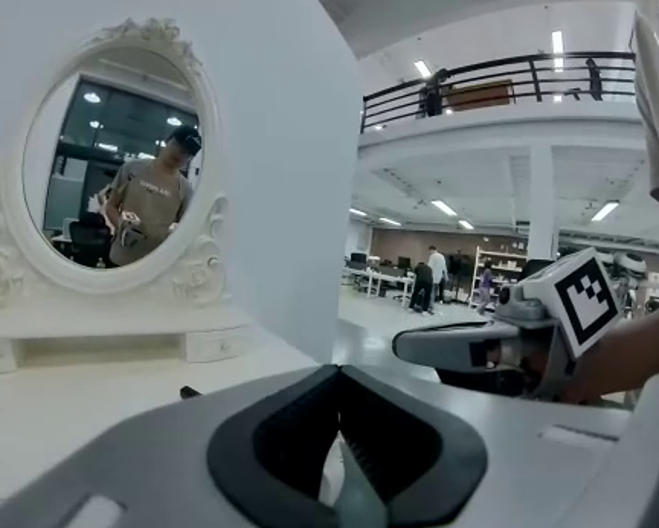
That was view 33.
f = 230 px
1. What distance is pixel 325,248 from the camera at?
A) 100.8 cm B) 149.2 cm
A)
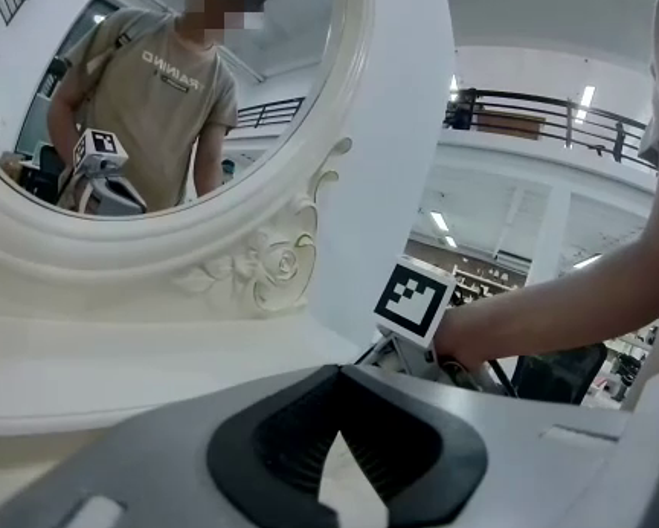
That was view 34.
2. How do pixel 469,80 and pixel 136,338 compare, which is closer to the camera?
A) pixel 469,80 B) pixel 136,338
B)
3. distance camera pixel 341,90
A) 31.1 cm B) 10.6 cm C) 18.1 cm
A)
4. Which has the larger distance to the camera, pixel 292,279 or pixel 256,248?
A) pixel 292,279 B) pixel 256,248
A)
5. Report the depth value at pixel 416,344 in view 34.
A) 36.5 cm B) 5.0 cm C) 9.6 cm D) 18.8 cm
D)
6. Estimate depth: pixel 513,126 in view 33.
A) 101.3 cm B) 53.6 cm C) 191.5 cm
C)
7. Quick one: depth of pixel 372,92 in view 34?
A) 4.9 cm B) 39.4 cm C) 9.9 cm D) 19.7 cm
B)
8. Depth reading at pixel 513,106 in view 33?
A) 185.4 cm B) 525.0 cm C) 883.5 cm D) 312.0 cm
A)
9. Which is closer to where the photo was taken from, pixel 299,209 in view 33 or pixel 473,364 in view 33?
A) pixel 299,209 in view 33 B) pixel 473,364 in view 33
B)
